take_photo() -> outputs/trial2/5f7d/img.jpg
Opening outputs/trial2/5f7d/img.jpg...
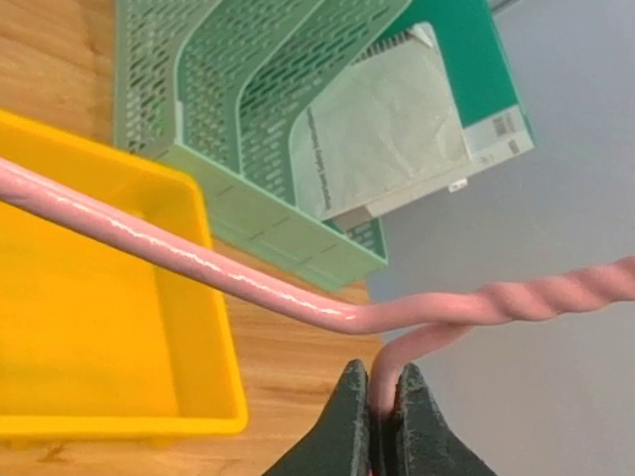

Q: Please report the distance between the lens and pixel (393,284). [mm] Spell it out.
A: one thousand sixty-four millimetres
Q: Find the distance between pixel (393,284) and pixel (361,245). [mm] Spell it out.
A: one hundred seventy-three millimetres
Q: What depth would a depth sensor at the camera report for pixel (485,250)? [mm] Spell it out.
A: one thousand millimetres
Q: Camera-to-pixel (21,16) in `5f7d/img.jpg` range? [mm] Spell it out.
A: seven hundred sixty-nine millimetres
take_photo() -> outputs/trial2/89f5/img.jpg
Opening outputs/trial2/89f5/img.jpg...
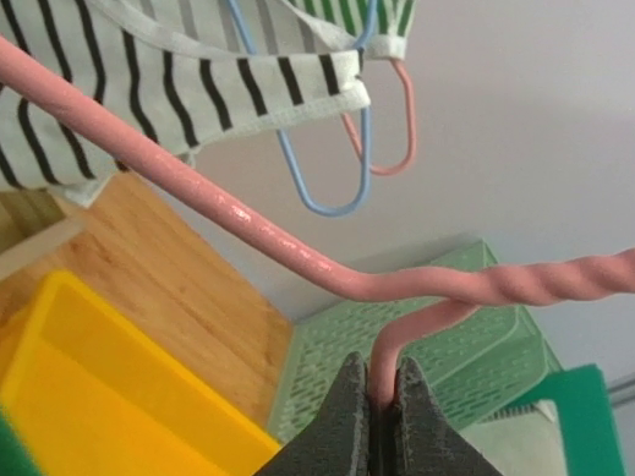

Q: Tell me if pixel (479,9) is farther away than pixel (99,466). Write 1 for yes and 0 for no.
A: 1
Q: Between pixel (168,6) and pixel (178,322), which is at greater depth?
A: pixel (178,322)
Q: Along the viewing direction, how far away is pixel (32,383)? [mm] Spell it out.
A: six hundred thirty-six millimetres
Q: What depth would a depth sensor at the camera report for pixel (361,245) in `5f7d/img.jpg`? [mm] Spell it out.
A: nine hundred eight millimetres
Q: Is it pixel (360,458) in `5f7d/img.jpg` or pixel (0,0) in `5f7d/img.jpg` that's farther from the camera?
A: pixel (0,0) in `5f7d/img.jpg`
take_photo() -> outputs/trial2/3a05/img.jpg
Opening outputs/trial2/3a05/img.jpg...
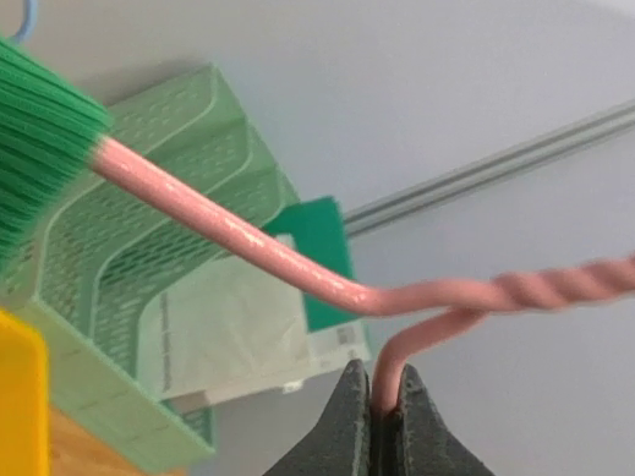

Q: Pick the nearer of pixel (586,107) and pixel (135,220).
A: pixel (135,220)
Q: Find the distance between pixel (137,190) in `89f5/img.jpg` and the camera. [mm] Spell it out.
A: eight hundred seventy-nine millimetres
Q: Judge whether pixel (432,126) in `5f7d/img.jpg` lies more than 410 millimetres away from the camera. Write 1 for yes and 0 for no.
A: 1
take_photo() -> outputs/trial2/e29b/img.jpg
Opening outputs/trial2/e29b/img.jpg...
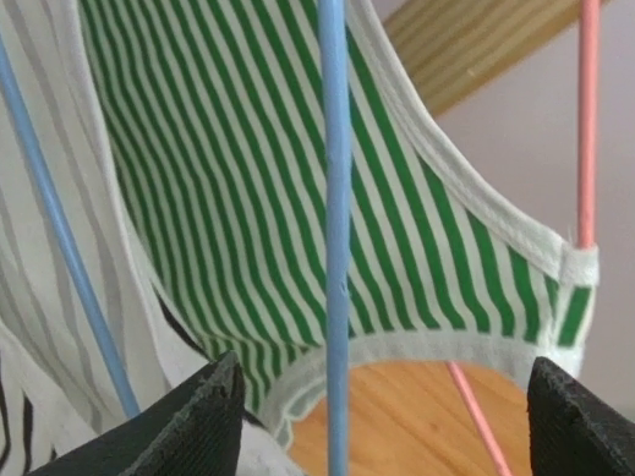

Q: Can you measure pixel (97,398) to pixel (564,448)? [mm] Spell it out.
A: one hundred thirty-eight millimetres
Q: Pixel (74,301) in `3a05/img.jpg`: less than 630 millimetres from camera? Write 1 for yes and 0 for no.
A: 0
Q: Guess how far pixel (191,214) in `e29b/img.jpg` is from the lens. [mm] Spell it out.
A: three hundred eight millimetres
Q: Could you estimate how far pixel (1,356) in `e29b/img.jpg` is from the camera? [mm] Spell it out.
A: two hundred thirty-nine millimetres
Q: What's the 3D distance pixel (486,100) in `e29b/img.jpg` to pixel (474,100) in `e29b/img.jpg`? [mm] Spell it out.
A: nine millimetres
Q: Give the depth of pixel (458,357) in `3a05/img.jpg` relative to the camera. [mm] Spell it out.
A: one thousand thirty-two millimetres
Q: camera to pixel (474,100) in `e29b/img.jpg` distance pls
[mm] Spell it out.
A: five hundred sixty-six millimetres
